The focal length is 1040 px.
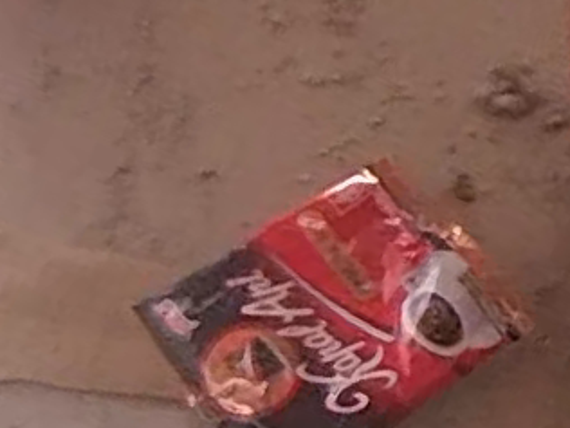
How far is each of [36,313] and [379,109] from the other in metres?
0.146

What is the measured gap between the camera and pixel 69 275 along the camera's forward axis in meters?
0.370

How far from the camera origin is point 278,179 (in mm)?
383

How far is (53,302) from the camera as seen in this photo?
36.6 cm

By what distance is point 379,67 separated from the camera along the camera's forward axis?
1.331 ft

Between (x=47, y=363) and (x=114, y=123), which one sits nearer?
(x=47, y=363)

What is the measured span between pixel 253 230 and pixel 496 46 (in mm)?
120

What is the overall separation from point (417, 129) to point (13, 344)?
0.166 meters

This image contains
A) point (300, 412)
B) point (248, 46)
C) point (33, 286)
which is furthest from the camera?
point (248, 46)

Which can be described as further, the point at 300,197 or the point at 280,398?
the point at 300,197

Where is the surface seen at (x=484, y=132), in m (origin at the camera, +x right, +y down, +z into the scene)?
(0.075, -0.030, 0.396)

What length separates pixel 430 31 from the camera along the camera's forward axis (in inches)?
16.20

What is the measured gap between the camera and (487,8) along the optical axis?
415 mm

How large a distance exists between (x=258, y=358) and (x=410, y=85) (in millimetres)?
127

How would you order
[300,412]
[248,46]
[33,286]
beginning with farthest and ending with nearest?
[248,46] > [33,286] > [300,412]

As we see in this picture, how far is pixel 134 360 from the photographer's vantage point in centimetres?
35.6

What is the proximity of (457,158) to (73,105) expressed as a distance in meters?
0.145

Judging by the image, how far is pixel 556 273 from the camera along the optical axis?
37.1 cm

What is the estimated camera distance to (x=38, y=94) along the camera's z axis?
402mm

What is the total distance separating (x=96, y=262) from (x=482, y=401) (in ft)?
0.472

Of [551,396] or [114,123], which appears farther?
[114,123]

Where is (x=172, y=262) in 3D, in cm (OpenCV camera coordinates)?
(-4.0, 1.7, 37.1)

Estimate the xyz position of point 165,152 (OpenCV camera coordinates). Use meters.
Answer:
(-0.044, -0.022, 0.391)
